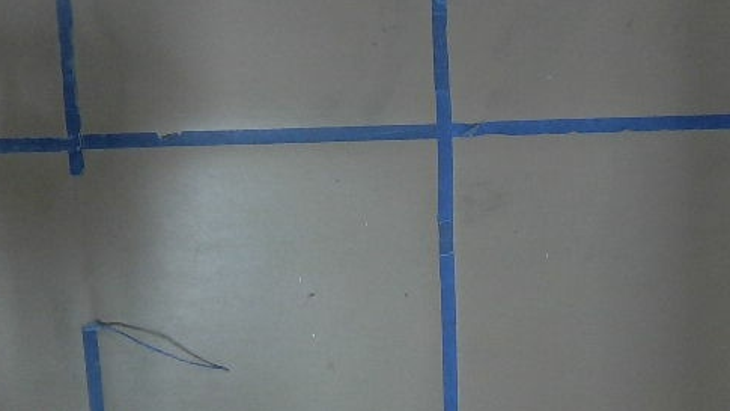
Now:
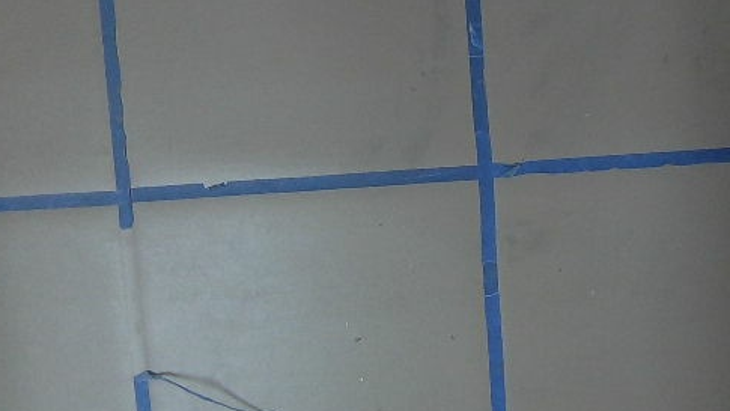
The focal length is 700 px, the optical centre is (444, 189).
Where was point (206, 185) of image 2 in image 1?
[160, 135]
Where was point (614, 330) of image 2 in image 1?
[567, 293]
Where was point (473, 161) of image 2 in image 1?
[432, 120]
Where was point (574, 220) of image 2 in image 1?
[531, 182]
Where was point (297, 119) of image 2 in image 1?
[254, 70]
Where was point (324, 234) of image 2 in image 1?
[279, 188]
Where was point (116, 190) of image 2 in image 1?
[67, 136]
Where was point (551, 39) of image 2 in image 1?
out of view
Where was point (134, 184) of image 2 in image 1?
[85, 131]
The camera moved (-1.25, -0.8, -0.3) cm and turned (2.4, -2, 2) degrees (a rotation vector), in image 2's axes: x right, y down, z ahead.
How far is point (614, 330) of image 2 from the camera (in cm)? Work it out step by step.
In image 1: (567, 293)
Lens distortion: small
Without the rotation = (567, 293) rotated by (-2.4, 2, -2) degrees = (597, 319)
Shift in x = 597 - 614 = -17 px
Pixels from centre = 597 - 444 = 153 px
Depth = (focal length * move right - pixels from centre * move ahead) / shift = (700 * (-1.25) - 153 * (-0.3)) / (-17) = (-875 - (-45.9)) / (-17) = -829.1 / (-17) = 48.8 cm
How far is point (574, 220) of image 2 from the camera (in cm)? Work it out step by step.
In image 1: (531, 182)
Lens distortion: small
Without the rotation = (531, 182) rotated by (-2.4, 2, -2) degrees = (556, 208)
Shift in x = 556 - 574 = -18 px
Pixels from centre = 556 - 444 = 112 px
Depth = (focal length * move right - pixels from centre * move ahead) / shift = (700 * (-1.25) - 112 * (-0.3)) / (-18) = (-875 - (-33.6)) / (-18) = -841.4 / (-18) = 46.7 cm
